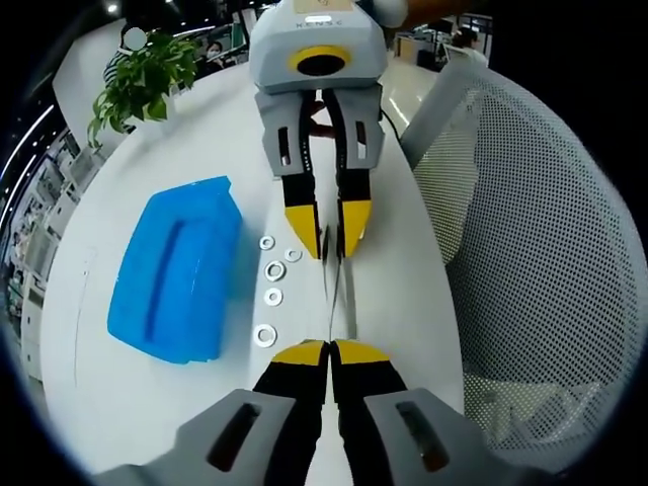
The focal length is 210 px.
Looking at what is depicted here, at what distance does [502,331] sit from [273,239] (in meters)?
0.23

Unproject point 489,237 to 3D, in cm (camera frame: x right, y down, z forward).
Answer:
(15.6, -0.6, 16.4)

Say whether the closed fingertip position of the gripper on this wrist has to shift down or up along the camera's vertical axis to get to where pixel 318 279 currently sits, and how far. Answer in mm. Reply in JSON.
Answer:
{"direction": "up", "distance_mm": 28}

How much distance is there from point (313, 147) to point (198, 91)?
975 millimetres

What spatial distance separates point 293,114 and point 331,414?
213 millimetres

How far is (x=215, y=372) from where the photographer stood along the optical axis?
0.457 feet

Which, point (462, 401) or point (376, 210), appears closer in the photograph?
point (462, 401)

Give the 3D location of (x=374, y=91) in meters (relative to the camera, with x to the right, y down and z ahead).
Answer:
(0.031, -0.102, 0.115)

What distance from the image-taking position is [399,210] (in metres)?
0.21

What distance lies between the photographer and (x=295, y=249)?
0.641 ft

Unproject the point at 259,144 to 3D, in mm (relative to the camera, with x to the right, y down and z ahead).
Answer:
(-109, -158, 302)

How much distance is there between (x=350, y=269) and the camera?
181mm

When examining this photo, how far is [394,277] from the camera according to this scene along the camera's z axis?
0.568 feet

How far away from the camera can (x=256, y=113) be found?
0.38m

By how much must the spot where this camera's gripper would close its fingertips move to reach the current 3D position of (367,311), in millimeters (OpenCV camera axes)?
(27, -6, 45)

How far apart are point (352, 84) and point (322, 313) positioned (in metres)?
0.17

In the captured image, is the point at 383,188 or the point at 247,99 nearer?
the point at 383,188

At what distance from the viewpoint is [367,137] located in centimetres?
13.0

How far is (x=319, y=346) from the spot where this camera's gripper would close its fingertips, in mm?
15

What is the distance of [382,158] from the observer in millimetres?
255

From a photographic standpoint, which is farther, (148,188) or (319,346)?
(148,188)

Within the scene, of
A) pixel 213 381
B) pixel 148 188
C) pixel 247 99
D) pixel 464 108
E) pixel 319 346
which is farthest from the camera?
pixel 247 99

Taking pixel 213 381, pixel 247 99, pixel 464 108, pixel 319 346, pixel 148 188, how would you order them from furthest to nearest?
1. pixel 247 99
2. pixel 148 188
3. pixel 464 108
4. pixel 213 381
5. pixel 319 346

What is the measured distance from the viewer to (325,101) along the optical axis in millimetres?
136

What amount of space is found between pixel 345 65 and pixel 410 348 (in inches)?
7.48

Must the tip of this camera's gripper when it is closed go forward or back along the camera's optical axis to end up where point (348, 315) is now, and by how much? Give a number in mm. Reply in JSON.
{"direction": "forward", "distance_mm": 45}

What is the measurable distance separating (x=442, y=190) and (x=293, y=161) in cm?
19.5
